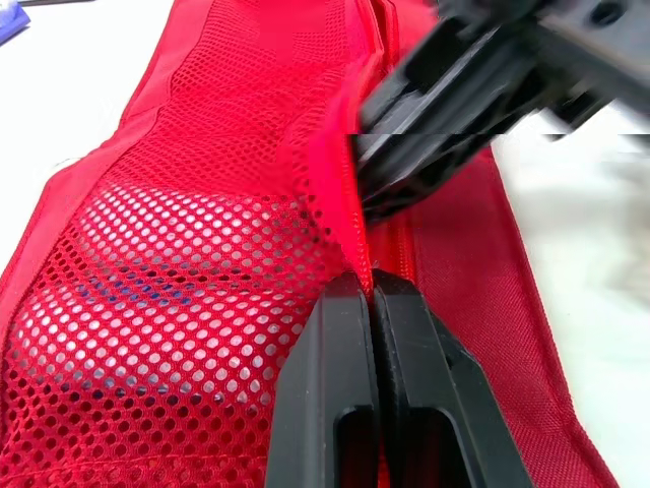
(1) How far does pixel column 171, row 343 sit from pixel column 468, row 247 (cm)? A rough figure will do.
Solution: 9
(2) Tell me if pixel column 278, row 92 is nearer to the camera than 7 centimetres.
Solution: no
(3) Now determine: pixel column 555, row 193 or pixel column 171, row 343, which is farther from the camera?
Solution: pixel column 555, row 193
(4) I want to know how far pixel column 468, row 247 is from the camera. In cm, please. A rough figure will do.
Solution: 13
(5) What depth would a depth sensor at the camera report for pixel column 214, row 272 (cm)? A rough figure will do.
Solution: 11
(6) I'd like to know the distance between pixel column 278, row 92 and pixel column 555, row 193. In cm, please. A rough figure will do.
Solution: 11
(7) Say the depth of pixel column 185, row 354. In cm, please. A rough figure will do.
Solution: 10
(8) Camera distance of pixel column 133, row 313 (cm)? A rough figure will do.
Solution: 11
